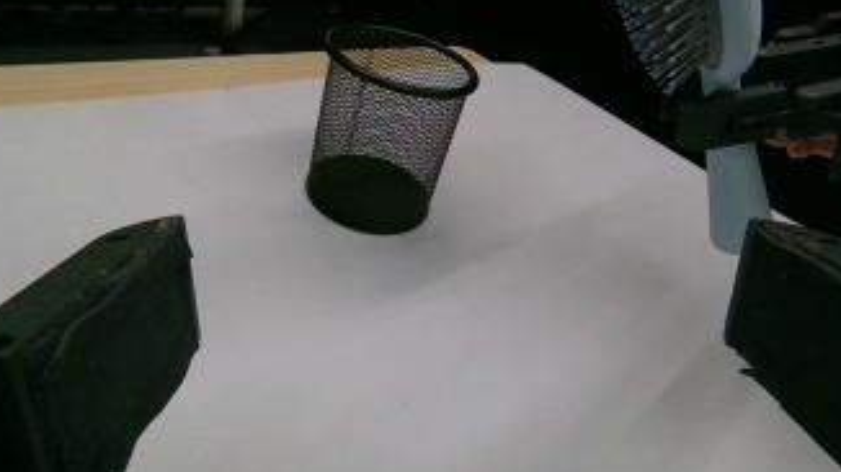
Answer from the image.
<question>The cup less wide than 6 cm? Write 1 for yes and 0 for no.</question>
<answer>0</answer>
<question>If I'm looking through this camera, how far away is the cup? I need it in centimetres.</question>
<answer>About 28.3 cm</answer>
